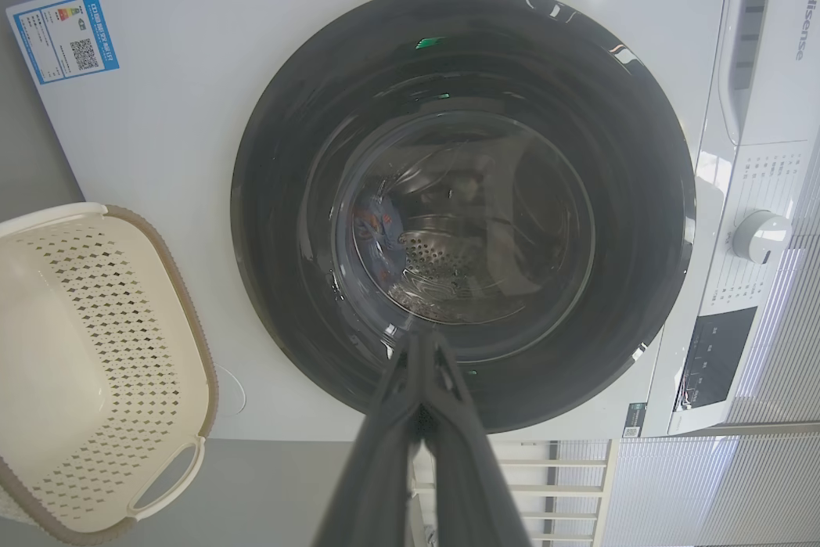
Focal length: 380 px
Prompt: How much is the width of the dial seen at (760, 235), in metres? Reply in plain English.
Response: The breadth of the dial seen at (760, 235) is about 0.056 m.

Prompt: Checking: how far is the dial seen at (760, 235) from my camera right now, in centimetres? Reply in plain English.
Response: The dial seen at (760, 235) appears at a camera distance of 39.6 cm.

